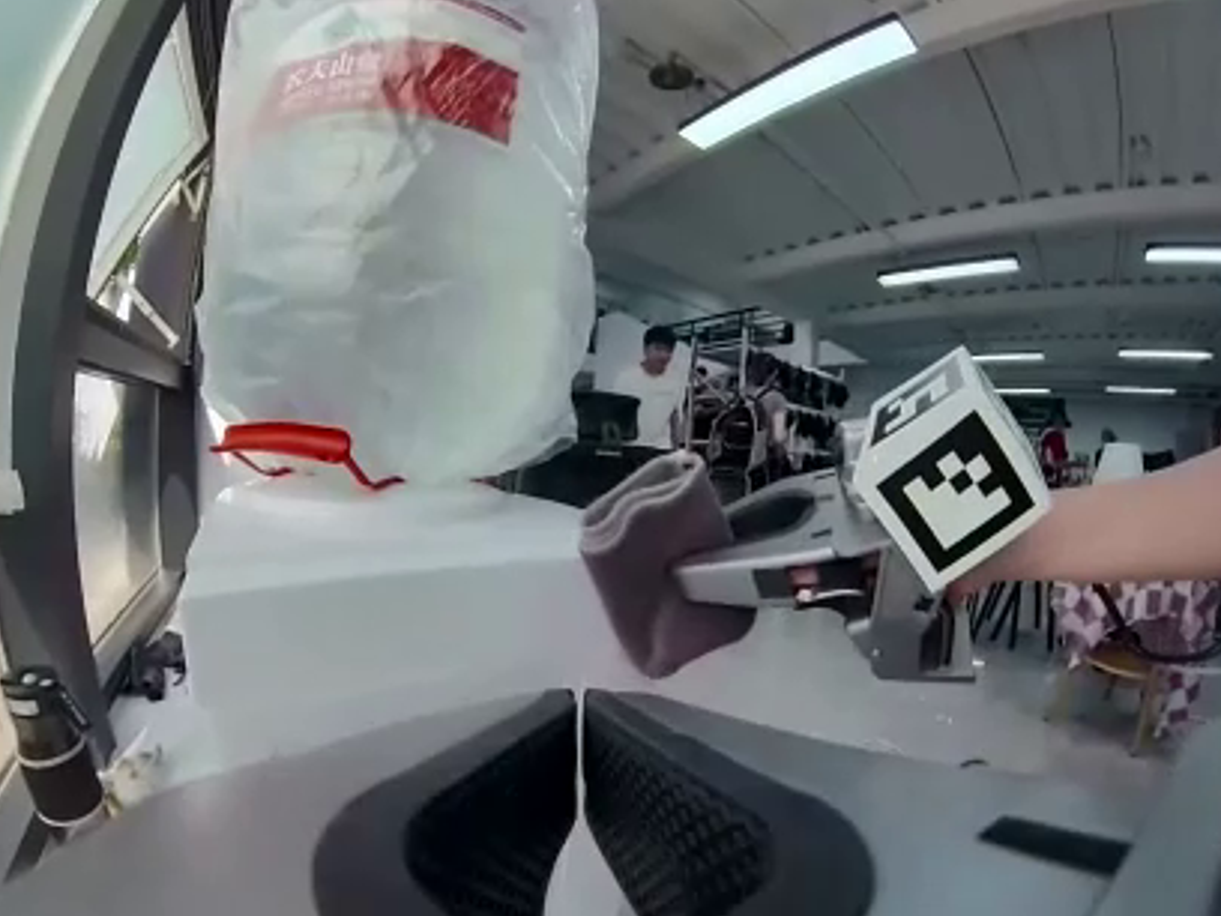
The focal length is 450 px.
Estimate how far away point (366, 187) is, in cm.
19.5
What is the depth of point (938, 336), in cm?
419.7
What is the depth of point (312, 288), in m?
0.200
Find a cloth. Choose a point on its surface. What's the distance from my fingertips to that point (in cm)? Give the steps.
Where the fingertips would meet: at (603, 675), depth: about 11.0 cm
Cloth: at (659, 564), depth: about 24.3 cm
Forward = object depth - fingertip depth = 24.3 - 11.0 = 13.3 cm
Right of the fingertips: about 4.0 cm
Down from the fingertips: about 0.0 cm
Total distance = sqrt(forward^2 + right^2 + down^2) = sqrt(13.3^2 + 4.0^2 + 0.0^2) = 13.9 cm
